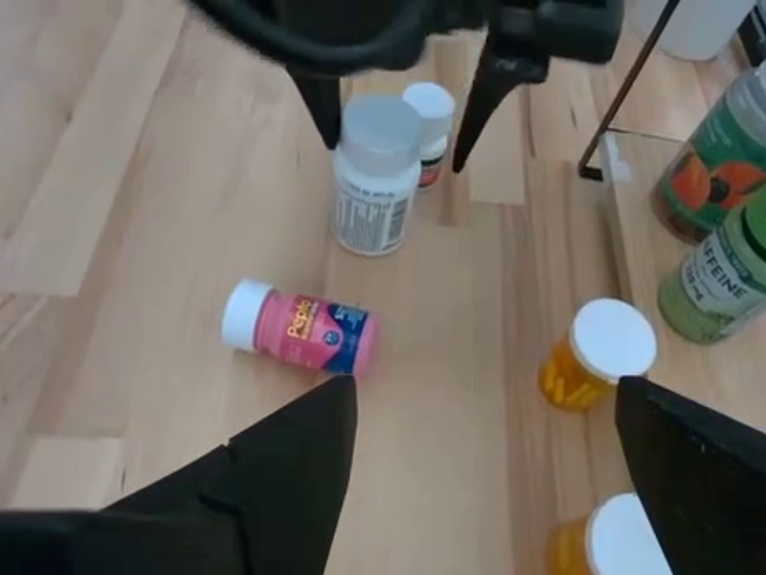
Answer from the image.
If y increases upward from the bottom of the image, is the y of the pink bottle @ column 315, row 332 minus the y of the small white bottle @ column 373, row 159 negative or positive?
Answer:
Negative.
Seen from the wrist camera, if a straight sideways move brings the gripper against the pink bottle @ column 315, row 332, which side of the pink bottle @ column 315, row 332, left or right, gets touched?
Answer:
Right.
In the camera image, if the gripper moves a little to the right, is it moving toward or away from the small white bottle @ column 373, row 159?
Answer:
Away from.
